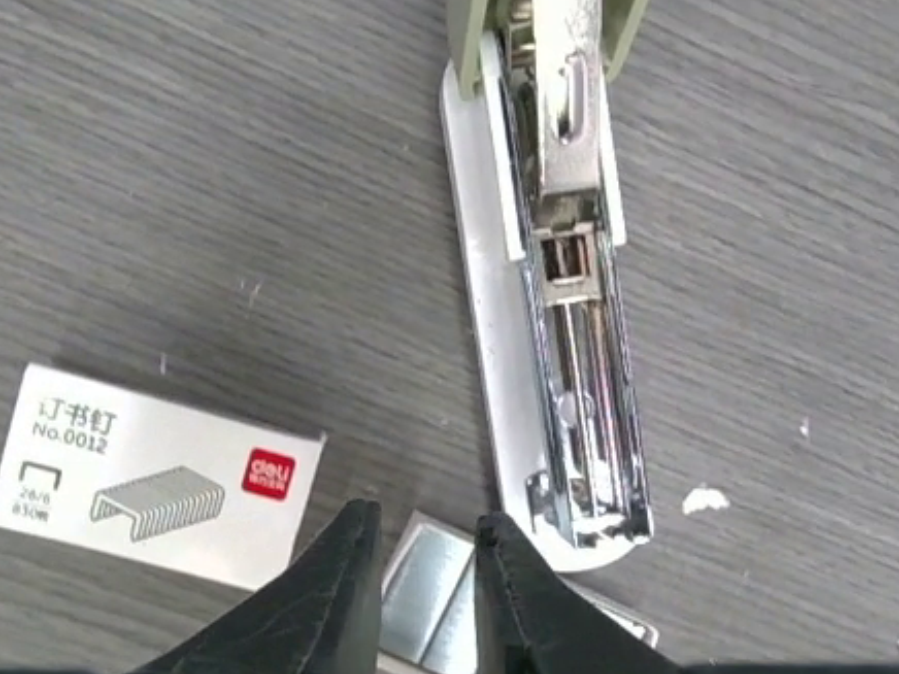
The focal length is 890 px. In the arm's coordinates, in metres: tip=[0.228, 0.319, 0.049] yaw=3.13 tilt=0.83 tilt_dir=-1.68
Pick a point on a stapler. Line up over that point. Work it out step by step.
Stapler: pixel (568, 347)
Where the gripper would land: (409, 503)
Error right in the picture ≈ 0.027 m
Error up in the picture ≈ 0.032 m
Picture right, in the arm's axes = (cos(yaw), sin(yaw)) = (cos(3.13), sin(3.13)) = (-1.000, 0.012)
Picture up, in the arm's axes = (-sin(yaw), cos(yaw)) = (-0.012, -1.000)
Move = error right · picture right + error up · picture up = 0.027 · (-1.000, 0.012) + 0.032 · (-0.012, -1.000) = (-0.027, -0.032) m
New position = tip + move = (0.228, 0.319) + (-0.027, -0.032) = (0.201, 0.287) m
Distance to move = √((-0.027)² + (-0.032)²) = 0.042 m
Lined up to begin with (within 0.02 m)? 0.042 ≥ 0.02, so no
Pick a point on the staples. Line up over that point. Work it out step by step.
Staples: pixel (429, 604)
Where the gripper would land: (409, 503)
Error right in the picture ≈ 0.004 m
Error up in the picture ≈ -0.020 m
Picture right, in the arm's axes = (cos(yaw), sin(yaw)) = (cos(3.13), sin(3.13)) = (-1.000, 0.012)
Picture up, in the arm's axes = (-sin(yaw), cos(yaw)) = (-0.012, -1.000)
Move = error right · picture right + error up · picture up = 0.004 · (-1.000, 0.012) + (-0.020) · (-0.012, -1.000) = (-0.004, 0.020) m
New position = tip + move = (0.228, 0.319) + (-0.004, 0.020) = (0.224, 0.339) m
Distance to move = √((-0.004)² + 0.020²) = 0.02040 m
Lined up to begin with (within 0.02 m)? 0.02040 ≥ 0.02, so no
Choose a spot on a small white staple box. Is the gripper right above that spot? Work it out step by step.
Small white staple box: pixel (151, 475)
Where the gripper would land: (409, 503)
Error right in the picture ≈ -0.048 m
Error up in the picture ≈ 0.008 m
Picture right, in the arm's axes = (cos(yaw), sin(yaw)) = (cos(3.13), sin(3.13)) = (-1.000, 0.012)
Picture up, in the arm's axes = (-sin(yaw), cos(yaw)) = (-0.012, -1.000)
Move = error right · picture right + error up · picture up = -0.048 · (-1.000, 0.012) + 0.008 · (-0.012, -1.000) = (0.048, -0.009) m
New position = tip + move = (0.228, 0.319) + (0.048, -0.009) = (0.276, 0.310) m
Distance to move = √(0.048² + (-0.009)²) = 0.049 m
Lined up (within 0.02 m)? 0.049 ≥ 0.02, so no
